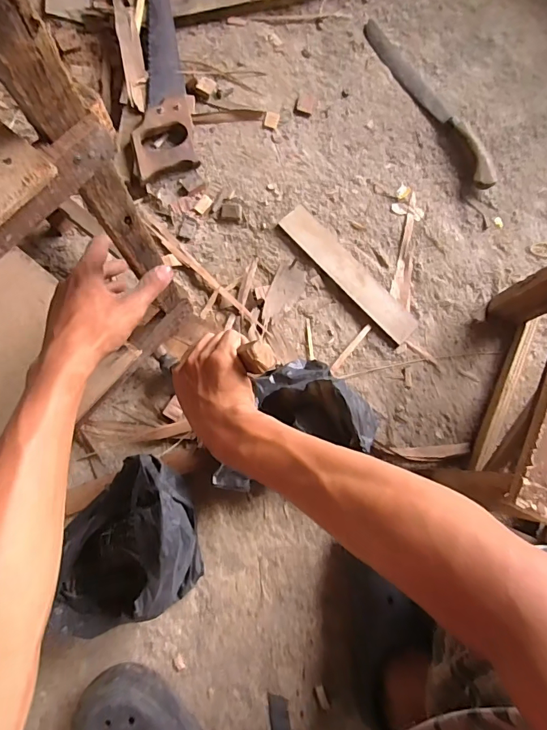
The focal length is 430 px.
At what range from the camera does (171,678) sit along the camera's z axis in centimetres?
53.3

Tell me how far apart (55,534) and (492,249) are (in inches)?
28.40

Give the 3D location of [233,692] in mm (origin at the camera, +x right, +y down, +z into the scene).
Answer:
(-50, 409, 538)

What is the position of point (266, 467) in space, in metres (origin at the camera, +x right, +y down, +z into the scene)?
(-0.005, 0.082, 0.345)

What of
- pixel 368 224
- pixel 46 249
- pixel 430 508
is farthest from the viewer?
pixel 368 224

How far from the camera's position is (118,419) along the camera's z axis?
0.586 metres

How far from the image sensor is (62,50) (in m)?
0.682

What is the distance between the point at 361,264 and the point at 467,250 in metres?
0.182

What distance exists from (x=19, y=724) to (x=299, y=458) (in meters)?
0.224

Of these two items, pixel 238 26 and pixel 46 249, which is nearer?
pixel 46 249

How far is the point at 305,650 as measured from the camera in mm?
553

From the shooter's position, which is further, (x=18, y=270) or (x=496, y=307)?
(x=496, y=307)

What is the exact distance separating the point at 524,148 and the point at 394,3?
0.349 meters

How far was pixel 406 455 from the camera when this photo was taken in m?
0.615

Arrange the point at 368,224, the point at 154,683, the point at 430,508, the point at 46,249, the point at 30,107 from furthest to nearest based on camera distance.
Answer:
the point at 368,224, the point at 46,249, the point at 154,683, the point at 430,508, the point at 30,107

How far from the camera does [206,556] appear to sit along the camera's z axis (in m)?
0.565

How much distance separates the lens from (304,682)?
0.547 metres

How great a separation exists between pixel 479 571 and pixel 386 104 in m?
0.745

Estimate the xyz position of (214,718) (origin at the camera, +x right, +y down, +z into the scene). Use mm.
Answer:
(-72, 437, 531)

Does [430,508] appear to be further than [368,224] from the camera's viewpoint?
No

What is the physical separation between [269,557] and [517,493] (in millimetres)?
317

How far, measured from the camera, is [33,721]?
51.5cm

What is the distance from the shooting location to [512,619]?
0.721ft
